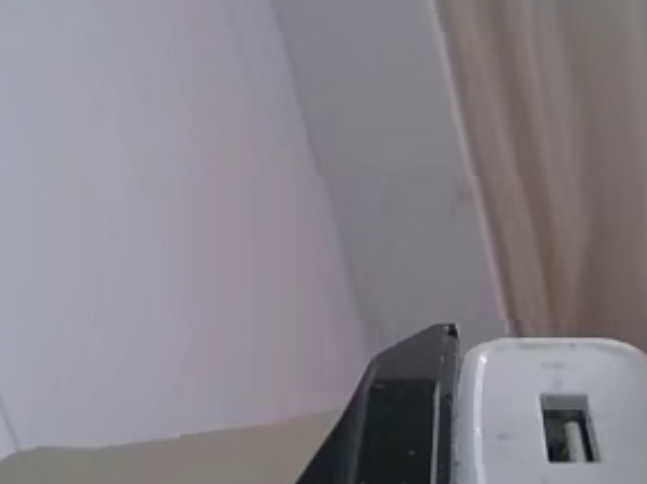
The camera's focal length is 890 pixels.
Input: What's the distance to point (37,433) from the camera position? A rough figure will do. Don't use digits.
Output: Thirty-six inches
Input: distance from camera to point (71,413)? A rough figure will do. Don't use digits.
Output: Thirty-eight inches
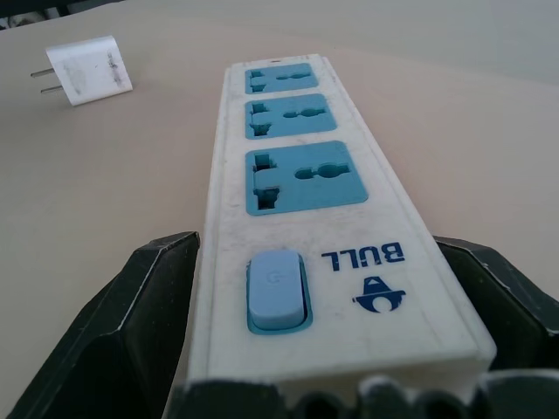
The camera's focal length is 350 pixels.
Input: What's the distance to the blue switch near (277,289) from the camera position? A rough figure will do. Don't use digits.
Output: Three inches
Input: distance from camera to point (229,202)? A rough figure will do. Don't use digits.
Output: Four inches
